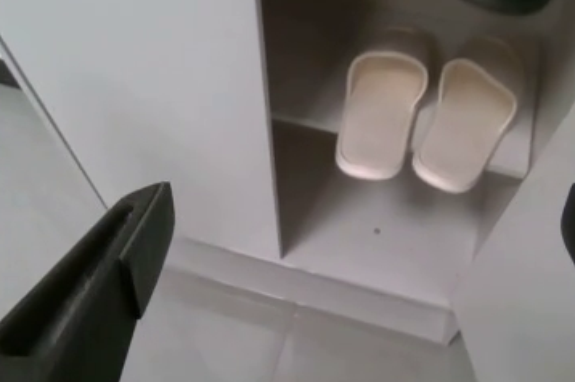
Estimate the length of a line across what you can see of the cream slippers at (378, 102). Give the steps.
Actual span ~ 8.6 cm
Opposite edges: (347, 97), (417, 109)
Span in the image = sqrt((417 - 347)**2 + (109 - 97)**2) = 71 px
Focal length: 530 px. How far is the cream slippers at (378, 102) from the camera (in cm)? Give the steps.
Depth = focal length * actual span / span in the image = 530 * 8.6 / 71 = 64.2 cm
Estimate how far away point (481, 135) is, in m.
0.62
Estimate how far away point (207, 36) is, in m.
0.46
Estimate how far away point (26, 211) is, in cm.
102.9
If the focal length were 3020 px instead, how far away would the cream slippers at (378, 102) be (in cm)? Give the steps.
Depth = focal length * actual span / span in the image = 3020 * 8.6 / 71 = 365.8 cm
